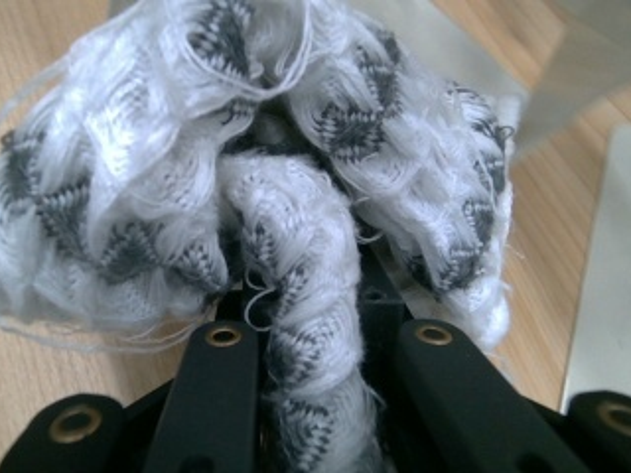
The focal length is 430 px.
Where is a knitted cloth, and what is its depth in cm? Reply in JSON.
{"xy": [229, 105], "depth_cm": 6.6}
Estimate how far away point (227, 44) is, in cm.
6.4
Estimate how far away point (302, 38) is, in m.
0.065
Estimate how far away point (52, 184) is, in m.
0.066
